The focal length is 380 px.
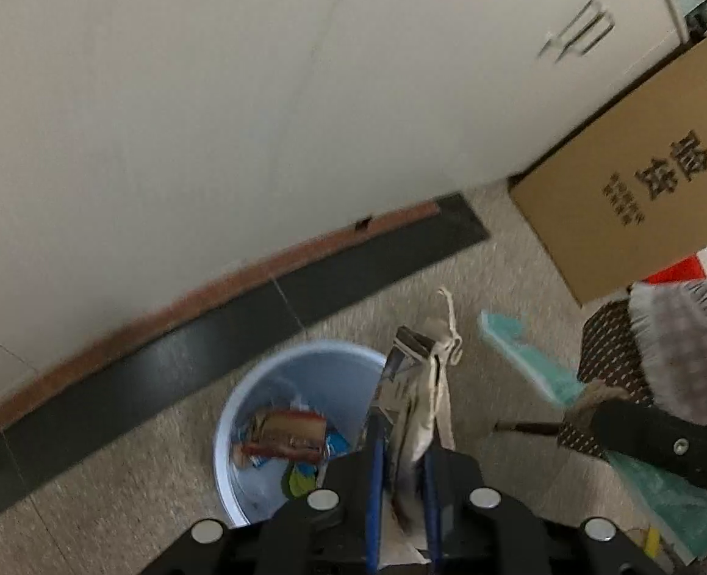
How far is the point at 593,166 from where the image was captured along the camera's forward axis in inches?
33.42

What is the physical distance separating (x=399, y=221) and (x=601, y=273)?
2.076ft

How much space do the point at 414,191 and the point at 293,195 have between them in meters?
0.328

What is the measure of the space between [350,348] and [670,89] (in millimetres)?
972

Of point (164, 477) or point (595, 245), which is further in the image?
point (595, 245)

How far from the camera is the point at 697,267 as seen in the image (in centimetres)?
89.6

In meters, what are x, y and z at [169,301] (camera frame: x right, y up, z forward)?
(-0.292, -0.014, 0.546)

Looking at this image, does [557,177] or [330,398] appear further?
[557,177]

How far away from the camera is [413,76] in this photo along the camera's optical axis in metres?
0.374

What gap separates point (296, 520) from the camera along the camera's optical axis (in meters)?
0.069

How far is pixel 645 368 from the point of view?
0.999 feet

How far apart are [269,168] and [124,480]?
507mm

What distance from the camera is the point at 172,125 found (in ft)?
0.860

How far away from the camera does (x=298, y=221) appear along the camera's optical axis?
590 millimetres

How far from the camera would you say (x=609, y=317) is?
14.67 inches

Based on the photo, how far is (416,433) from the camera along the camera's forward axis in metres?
0.100

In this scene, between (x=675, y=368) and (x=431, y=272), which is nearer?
(x=675, y=368)

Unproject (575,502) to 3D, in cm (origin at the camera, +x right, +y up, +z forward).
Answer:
(57.8, -55.8, 74.2)

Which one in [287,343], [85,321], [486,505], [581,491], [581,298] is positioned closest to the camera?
[486,505]

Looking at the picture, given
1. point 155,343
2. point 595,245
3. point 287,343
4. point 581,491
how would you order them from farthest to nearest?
point 595,245, point 581,491, point 287,343, point 155,343

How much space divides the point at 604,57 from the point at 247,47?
64.1 cm

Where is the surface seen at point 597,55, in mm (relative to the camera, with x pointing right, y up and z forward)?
(412, 438, 474)

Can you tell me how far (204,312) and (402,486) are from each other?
0.593 meters
